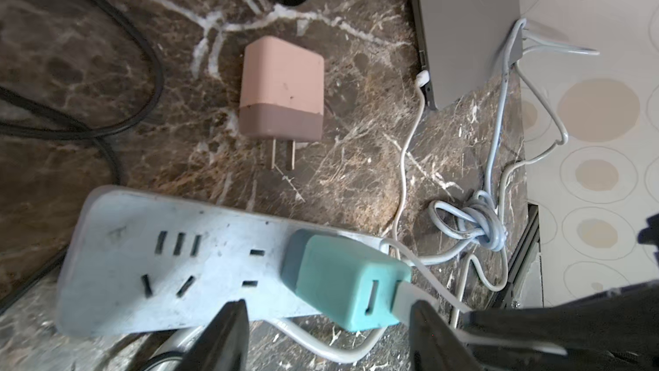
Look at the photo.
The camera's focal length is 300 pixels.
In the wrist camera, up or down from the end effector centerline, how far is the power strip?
up 7 mm

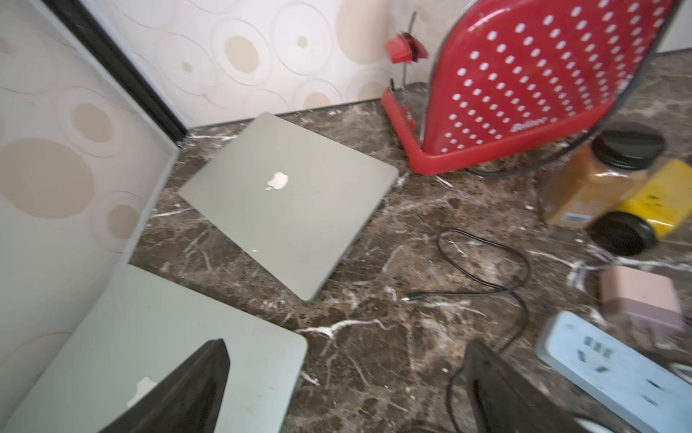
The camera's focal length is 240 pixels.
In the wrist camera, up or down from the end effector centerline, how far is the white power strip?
down 102 mm

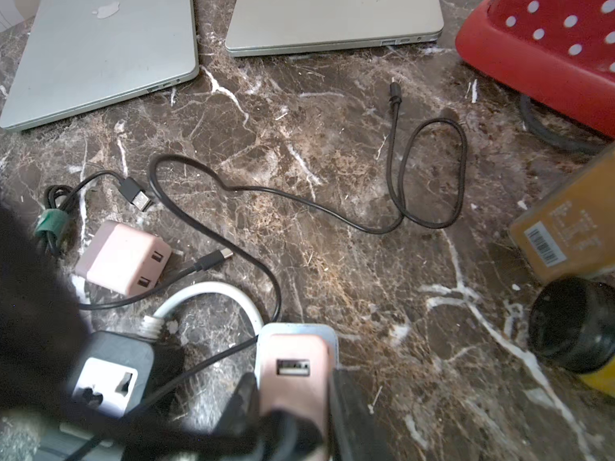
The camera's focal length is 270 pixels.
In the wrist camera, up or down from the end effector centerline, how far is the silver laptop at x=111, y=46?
up 127 mm

